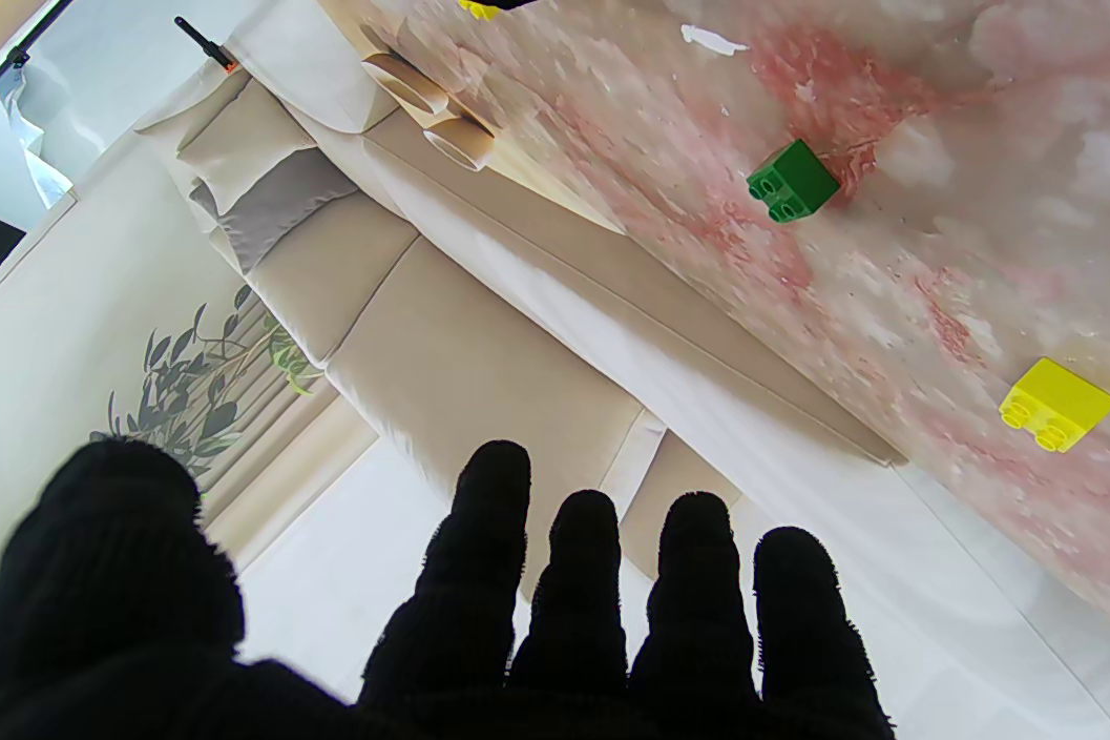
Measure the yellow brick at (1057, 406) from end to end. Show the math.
Physical span ~ 3.5 cm
Endpoints: (1035, 440), (1079, 375)
Apparent span = sqrt((1079 - 1035)**2 + (440 - 375)**2) = 78 px
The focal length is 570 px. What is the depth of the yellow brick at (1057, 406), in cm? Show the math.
Depth = focal length * physical span / apparent span = 570 * 3.5 / 78 = 25.6 cm
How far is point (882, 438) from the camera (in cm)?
49.8
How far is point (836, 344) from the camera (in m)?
0.407
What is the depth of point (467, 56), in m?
0.559
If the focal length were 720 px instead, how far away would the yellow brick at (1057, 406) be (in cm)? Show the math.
Depth = focal length * physical span / apparent span = 720 * 3.5 / 78 = 32.3 cm
